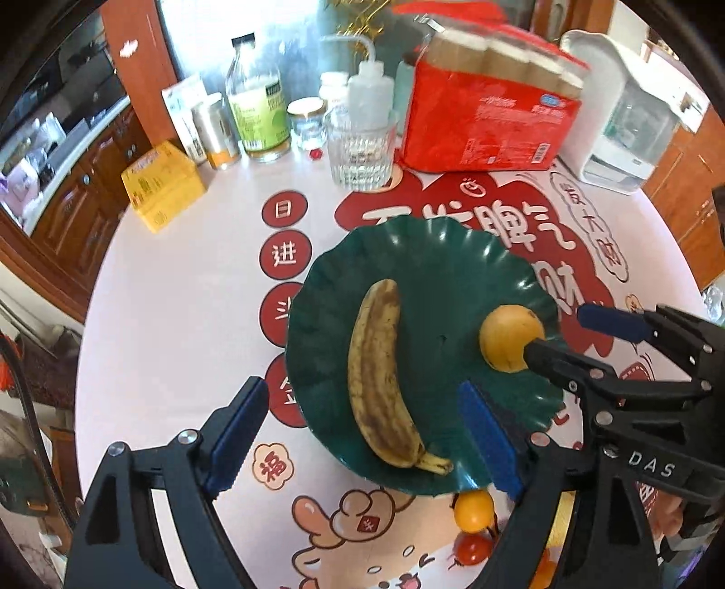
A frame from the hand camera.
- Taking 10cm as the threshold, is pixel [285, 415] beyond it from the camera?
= yep
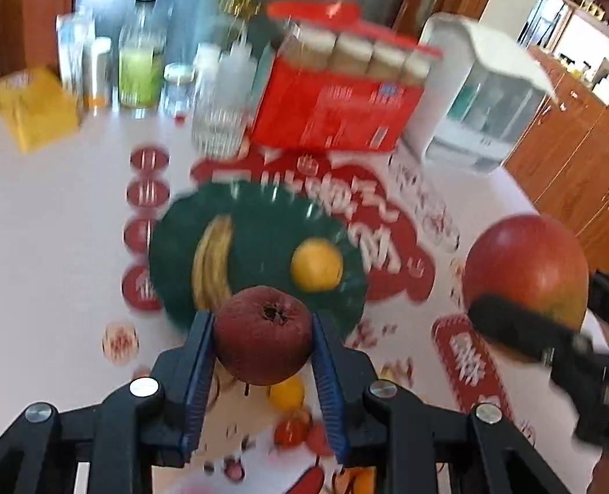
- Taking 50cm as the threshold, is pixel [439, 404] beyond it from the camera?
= nope
